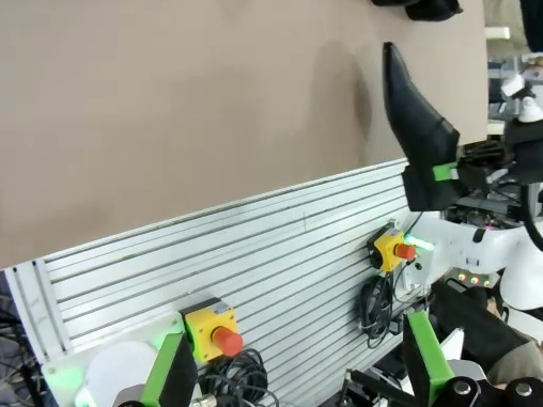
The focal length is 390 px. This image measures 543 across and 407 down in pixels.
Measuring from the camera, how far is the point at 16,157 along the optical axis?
0.306 metres

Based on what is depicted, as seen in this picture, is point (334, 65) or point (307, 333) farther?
point (307, 333)

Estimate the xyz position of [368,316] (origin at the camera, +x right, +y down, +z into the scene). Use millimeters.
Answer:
(235, 276, 899)

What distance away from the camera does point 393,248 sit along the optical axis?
0.871 meters

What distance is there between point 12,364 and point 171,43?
1231mm

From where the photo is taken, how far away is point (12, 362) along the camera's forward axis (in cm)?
103.1

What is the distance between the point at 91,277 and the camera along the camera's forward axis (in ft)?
1.657

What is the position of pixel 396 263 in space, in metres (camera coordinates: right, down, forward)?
(0.294, 0.141, 0.879)

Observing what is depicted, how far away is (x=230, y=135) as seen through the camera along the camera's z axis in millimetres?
456

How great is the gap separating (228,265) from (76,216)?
0.338 meters

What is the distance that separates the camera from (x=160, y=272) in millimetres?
575

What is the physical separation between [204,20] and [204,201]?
20.9 centimetres

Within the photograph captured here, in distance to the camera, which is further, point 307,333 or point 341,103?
point 307,333

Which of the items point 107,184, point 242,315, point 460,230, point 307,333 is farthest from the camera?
point 460,230

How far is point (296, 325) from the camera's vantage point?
31.14 inches

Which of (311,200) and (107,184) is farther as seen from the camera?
(311,200)

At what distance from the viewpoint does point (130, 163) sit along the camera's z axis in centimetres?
38.3

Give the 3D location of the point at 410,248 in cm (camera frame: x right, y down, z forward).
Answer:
(32.0, 10.2, 84.9)

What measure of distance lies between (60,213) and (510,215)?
2845 millimetres

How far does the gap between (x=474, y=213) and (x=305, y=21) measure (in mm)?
2668

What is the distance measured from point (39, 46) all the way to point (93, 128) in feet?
0.331

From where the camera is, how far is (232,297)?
670mm

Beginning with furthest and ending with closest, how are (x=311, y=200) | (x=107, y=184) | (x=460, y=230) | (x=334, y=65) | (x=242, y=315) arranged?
(x=460, y=230) → (x=311, y=200) → (x=242, y=315) → (x=334, y=65) → (x=107, y=184)
